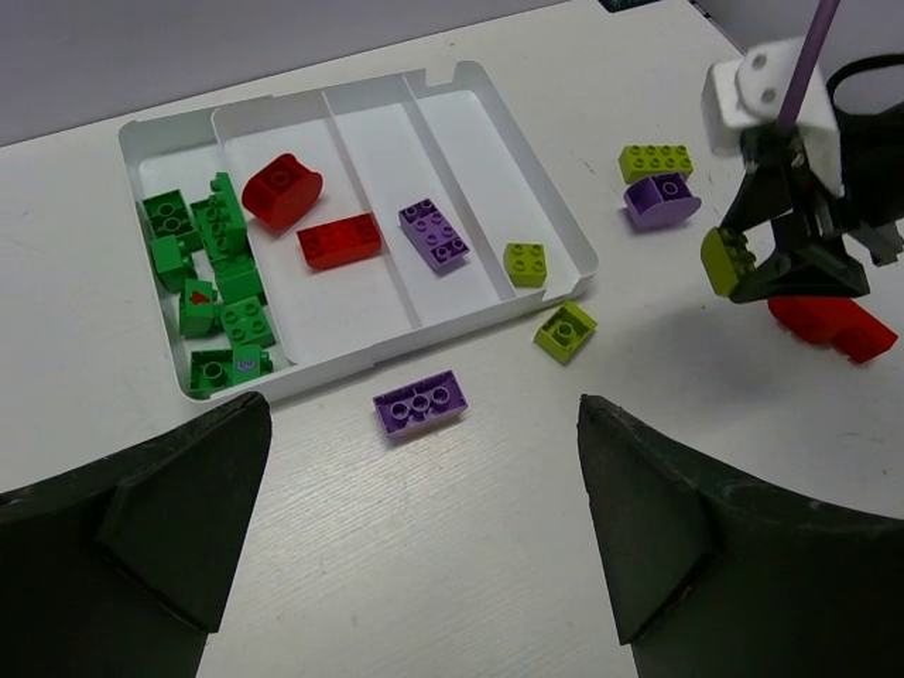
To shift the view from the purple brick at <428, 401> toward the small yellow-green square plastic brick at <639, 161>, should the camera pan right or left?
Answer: right
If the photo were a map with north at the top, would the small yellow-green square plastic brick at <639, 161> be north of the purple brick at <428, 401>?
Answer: yes
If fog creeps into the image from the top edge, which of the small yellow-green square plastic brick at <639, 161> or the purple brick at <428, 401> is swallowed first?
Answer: the small yellow-green square plastic brick
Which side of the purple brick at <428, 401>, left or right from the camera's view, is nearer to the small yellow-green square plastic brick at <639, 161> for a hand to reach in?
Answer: right
